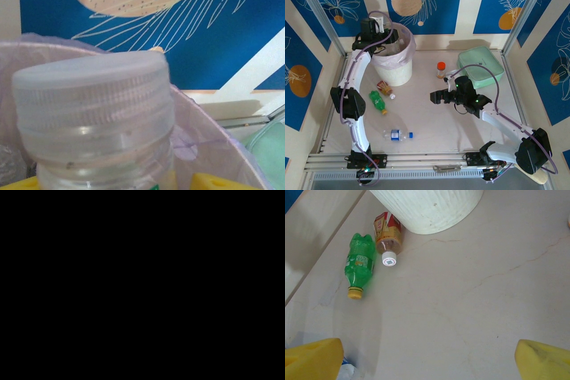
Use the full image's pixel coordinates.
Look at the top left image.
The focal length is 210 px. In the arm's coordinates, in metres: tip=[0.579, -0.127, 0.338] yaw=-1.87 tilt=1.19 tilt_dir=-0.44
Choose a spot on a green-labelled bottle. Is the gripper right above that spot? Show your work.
Green-labelled bottle: at (95, 117)
Where the gripper would land: (125, 184)
Gap right in the picture ≈ -0.022 m
Gap up in the picture ≈ 0.005 m
Picture right, in the arm's axes = (cos(yaw), sin(yaw)) = (cos(-1.87), sin(-1.87)) = (-0.295, -0.956)
Picture up, in the arm's axes = (-sin(yaw), cos(yaw)) = (0.956, -0.295)
Move = gap right × picture right + gap up × picture up = -0.022 × (-0.295, -0.956) + 0.005 × (0.956, -0.295) = (0.011, 0.020) m
Goal = tip + move = (0.579, -0.127) + (0.011, 0.020) = (0.590, -0.107) m
Length of the move = √(0.011² + 0.020²) = 0.023 m
Lined up (within 0.02 m)? 0.023 ≥ 0.02, so no
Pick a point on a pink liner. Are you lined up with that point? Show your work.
Pink liner: at (206, 138)
Where the gripper would land: (125, 184)
Gap right in the picture ≈ 0.073 m
Gap up in the picture ≈ 0.051 m
Picture right, in the arm's axes = (cos(yaw), sin(yaw)) = (cos(-1.87), sin(-1.87)) = (-0.295, -0.956)
Picture up, in the arm's axes = (-sin(yaw), cos(yaw)) = (0.956, -0.295)
Move = gap right × picture right + gap up × picture up = 0.073 × (-0.295, -0.956) + 0.051 × (0.956, -0.295) = (0.027, -0.085) m
Goal = tip + move = (0.579, -0.127) + (0.027, -0.085) = (0.606, -0.212) m
Length of the move = √(0.027² + (-0.085)²) = 0.089 m
Lined up (within 0.02 m)? 0.089 ≥ 0.02, so no
